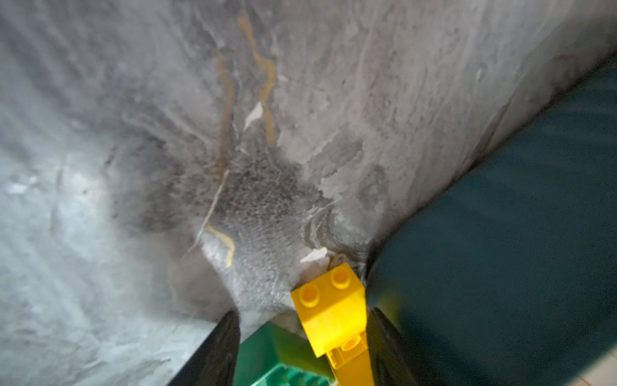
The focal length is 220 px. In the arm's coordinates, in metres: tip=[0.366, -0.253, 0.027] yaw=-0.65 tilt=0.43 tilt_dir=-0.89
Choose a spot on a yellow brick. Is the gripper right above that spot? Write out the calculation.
Yellow brick: at (330, 310)
Where the gripper would land: (299, 324)
Offset right in the image ≈ 0.013 m
Offset up in the image ≈ 0.004 m
Image right, in the arm's axes = (cos(yaw), sin(yaw)) = (cos(-0.65), sin(-0.65)) = (0.796, -0.605)
Image up, in the arm's axes = (-sin(yaw), cos(yaw)) = (0.605, 0.796)
Move = offset right · image right + offset up · image up = 0.013 · (0.796, -0.605) + 0.004 · (0.605, 0.796) = (0.013, -0.005) m
Target = tip + move = (0.366, -0.253) + (0.013, -0.005) = (0.379, -0.258) m
Distance to move = √(0.013² + (-0.005)²) = 0.014 m
Lined up (within 0.02 m)? 0.014 < 0.02, so yes
